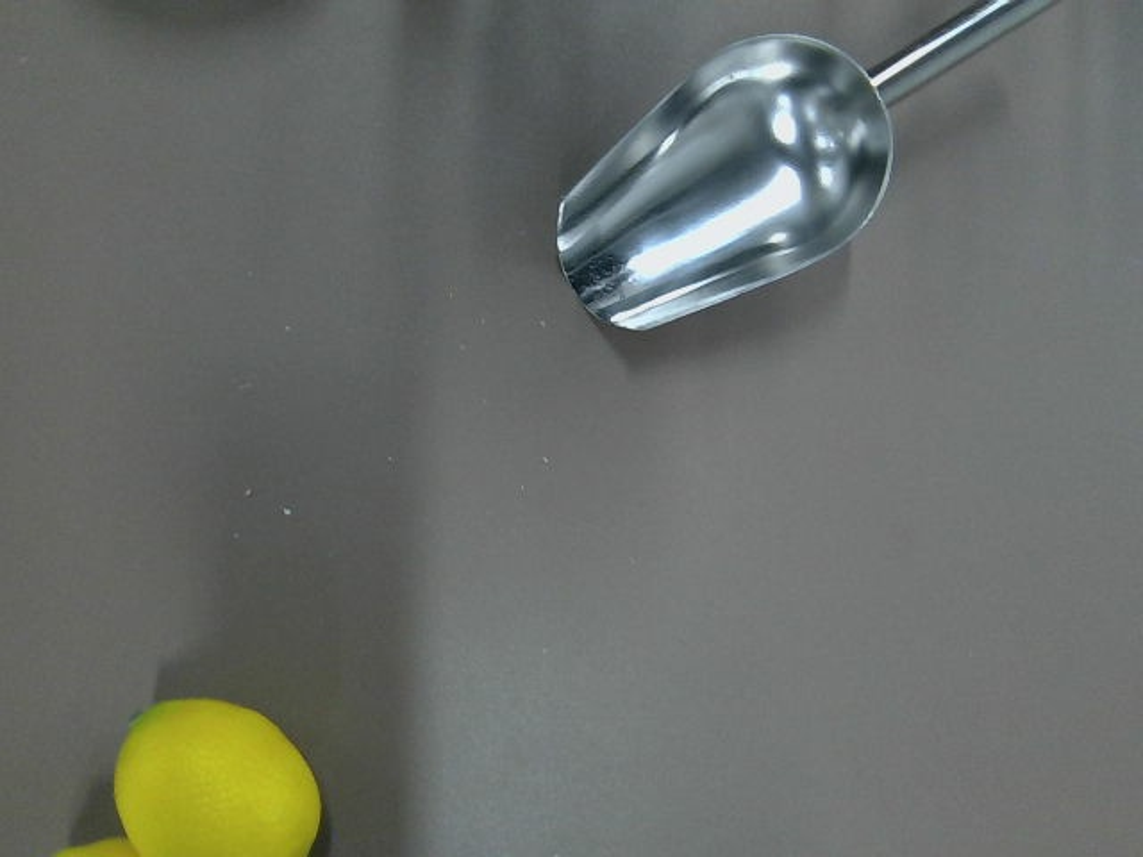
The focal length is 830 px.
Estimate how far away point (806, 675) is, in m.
0.38
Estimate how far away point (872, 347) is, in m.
0.39
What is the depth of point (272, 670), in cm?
36.9
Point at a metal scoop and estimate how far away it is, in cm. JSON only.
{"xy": [756, 168], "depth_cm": 35.8}
